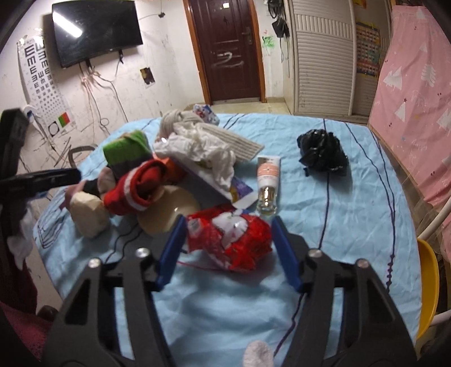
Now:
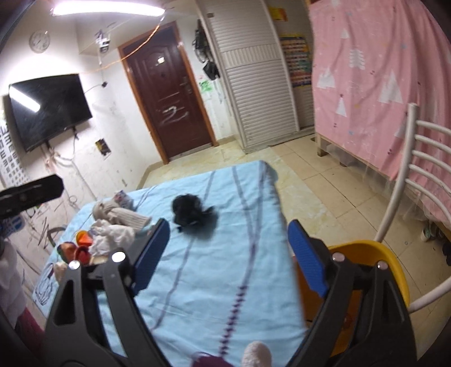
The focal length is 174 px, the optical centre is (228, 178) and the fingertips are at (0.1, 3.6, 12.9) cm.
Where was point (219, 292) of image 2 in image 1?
[374, 259]
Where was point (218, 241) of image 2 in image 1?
[358, 198]
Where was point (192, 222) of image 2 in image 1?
[334, 167]
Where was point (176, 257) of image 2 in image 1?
[312, 208]
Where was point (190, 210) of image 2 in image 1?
[335, 151]
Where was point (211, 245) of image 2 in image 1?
[353, 201]
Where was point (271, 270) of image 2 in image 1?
[408, 240]
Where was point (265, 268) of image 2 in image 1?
[404, 237]
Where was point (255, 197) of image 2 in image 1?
[380, 162]
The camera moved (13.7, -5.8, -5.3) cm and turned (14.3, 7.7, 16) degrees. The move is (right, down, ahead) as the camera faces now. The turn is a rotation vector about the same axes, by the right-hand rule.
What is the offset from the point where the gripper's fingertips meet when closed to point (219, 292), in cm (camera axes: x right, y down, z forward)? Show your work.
Match in image 1: (374, 259)
Lens distortion: too large to triangulate
Estimated depth: about 14.9 cm
Right of the camera: about -0.9 cm
Down from the camera: about 11.6 cm
From the fingertips = (right, down, depth) - fingertips = (-0.9, 11.6, 14.9) - (0.1, 3.6, 12.9) = (-1.0, 8.0, 2.0) cm
Between the fingers? no
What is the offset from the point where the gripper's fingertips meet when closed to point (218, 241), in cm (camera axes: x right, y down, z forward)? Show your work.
Match in image 1: (358, 198)
Lens distortion: too large to triangulate
Estimated depth: about 20.8 cm
Right of the camera: about -1.3 cm
Down from the camera: about 8.0 cm
From the fingertips = (right, down, depth) - fingertips = (-1.3, 8.0, 20.8) - (0.1, 3.6, 12.9) = (-1.4, 4.4, 7.9) cm
Between the fingers? no
